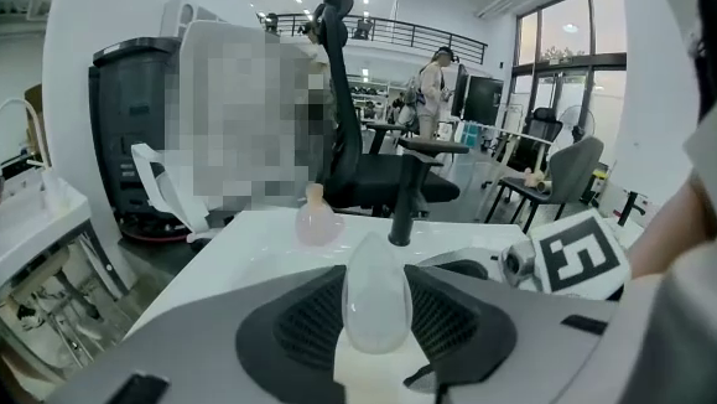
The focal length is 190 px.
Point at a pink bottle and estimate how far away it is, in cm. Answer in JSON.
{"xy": [318, 219], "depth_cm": 32.9}
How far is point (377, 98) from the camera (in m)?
5.30
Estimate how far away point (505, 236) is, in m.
0.40
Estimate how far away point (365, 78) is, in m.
5.27
